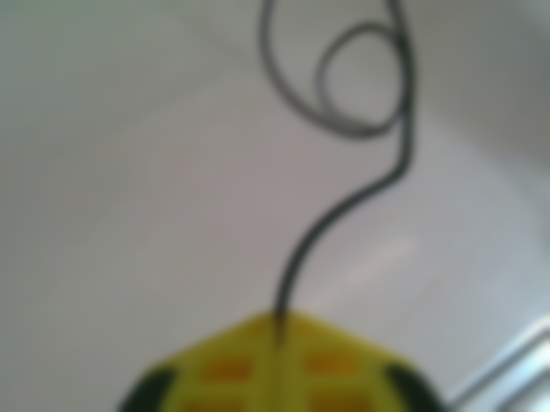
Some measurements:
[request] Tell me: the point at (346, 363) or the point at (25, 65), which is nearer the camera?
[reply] The closer one is the point at (346, 363).
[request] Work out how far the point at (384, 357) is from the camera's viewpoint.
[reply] Approximately 6.7cm.
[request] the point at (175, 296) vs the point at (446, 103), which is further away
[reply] The point at (446, 103) is the farther one.
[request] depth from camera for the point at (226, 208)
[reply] 22.6cm.
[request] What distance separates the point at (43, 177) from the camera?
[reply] 20.4cm, roughly.
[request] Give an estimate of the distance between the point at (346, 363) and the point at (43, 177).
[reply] Straight line: 21.2cm.
